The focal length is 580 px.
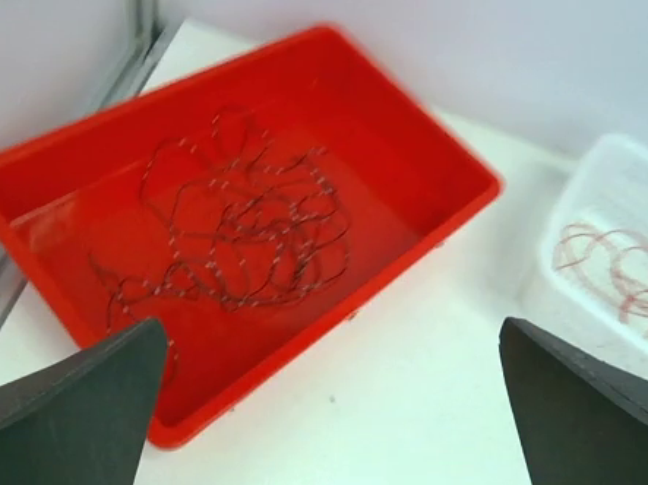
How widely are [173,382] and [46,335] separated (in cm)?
11.6

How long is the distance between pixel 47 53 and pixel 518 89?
0.537 meters

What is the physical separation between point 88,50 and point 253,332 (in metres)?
0.371

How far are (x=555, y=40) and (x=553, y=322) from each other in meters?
0.325

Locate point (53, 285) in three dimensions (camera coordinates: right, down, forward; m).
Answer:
(-0.207, 0.033, 0.441)

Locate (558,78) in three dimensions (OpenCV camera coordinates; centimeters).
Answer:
(28.6, -20.0, 69.7)

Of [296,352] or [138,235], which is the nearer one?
[296,352]

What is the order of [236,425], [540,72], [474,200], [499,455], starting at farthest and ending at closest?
[540,72]
[474,200]
[499,455]
[236,425]

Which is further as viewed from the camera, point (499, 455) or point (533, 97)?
point (533, 97)

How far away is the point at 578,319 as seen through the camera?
54.2cm

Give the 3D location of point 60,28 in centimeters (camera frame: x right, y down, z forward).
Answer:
(-25.7, -20.9, 57.0)

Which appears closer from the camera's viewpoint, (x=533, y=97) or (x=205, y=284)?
(x=205, y=284)

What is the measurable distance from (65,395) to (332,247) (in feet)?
1.677

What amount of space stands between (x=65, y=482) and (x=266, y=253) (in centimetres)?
48.6

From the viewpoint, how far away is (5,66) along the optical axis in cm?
49.7

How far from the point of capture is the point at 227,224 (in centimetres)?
58.8

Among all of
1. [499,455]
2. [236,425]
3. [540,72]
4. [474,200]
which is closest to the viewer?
[236,425]

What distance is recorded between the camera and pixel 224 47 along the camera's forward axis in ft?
2.426

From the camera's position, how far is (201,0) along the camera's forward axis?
2.386 feet

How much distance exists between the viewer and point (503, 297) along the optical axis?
2.069ft

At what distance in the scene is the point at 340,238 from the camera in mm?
611

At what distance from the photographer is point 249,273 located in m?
0.563

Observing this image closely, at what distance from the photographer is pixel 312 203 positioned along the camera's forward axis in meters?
0.627
